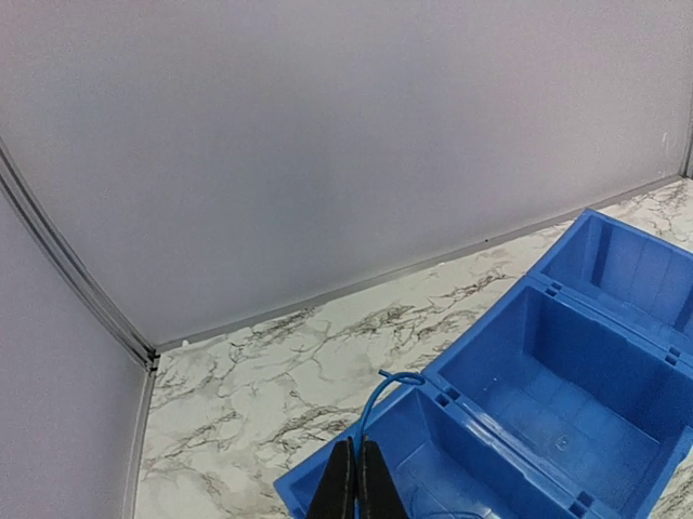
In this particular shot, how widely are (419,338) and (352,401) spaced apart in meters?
0.119

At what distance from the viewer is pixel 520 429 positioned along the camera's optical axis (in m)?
0.327

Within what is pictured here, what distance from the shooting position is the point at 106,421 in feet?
1.467

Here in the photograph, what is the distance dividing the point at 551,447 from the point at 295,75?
49.5cm

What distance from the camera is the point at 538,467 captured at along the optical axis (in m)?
0.204

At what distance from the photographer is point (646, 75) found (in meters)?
0.427

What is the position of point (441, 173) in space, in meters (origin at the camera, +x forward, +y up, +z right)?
(0.496, 0.132, 0.124)

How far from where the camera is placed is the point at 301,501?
0.241 m

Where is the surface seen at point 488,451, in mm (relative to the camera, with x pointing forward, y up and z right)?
(234, -137, 100)

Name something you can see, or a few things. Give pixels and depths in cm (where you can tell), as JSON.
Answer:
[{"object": "thin blue cable", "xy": [367, 410]}, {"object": "blue bin", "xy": [476, 358], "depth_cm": 32.8}]

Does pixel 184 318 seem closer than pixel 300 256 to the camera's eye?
No

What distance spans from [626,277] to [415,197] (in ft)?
1.028

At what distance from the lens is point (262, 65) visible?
372mm

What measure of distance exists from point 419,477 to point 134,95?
53.7 cm

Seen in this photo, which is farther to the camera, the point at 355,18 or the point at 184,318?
the point at 184,318

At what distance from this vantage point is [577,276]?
1.391 ft

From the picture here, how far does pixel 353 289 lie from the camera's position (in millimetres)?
569

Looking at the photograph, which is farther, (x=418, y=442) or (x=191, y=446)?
(x=191, y=446)
